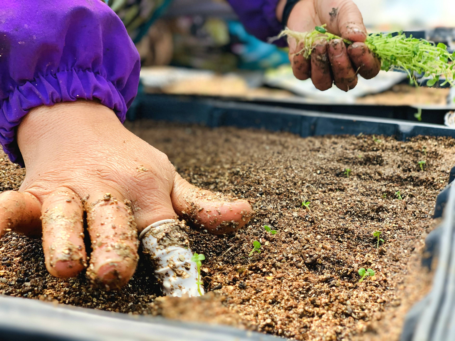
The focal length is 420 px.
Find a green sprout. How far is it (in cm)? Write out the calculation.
Position in the image: (198, 264)
Edge pixels: (197, 253), (200, 295)
Size in pixels = sqrt((200 - 197)**2 + (295 - 253)**2) = 42 px
Physical size ~ 2.5 cm
Distance from the camera = focal length * physical size / size in pixels = 420 * 2.5 / 42 = 25.0 cm
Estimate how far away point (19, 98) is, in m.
0.291
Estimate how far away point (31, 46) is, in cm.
28.3
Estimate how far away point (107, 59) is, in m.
0.328
